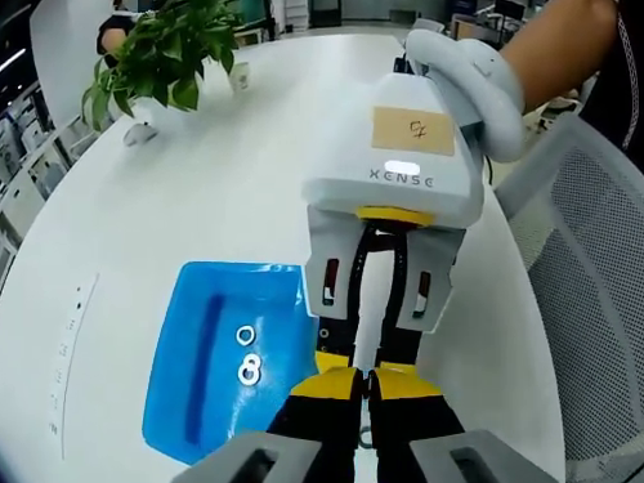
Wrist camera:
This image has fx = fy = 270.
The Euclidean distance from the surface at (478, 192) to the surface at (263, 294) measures 20.5cm.
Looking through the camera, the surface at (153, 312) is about 25.9cm away.
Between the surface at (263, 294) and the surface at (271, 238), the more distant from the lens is the surface at (271, 238).
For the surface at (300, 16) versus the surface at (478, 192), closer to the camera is the surface at (478, 192).
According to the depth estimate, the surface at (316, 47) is 102.1cm from the camera.
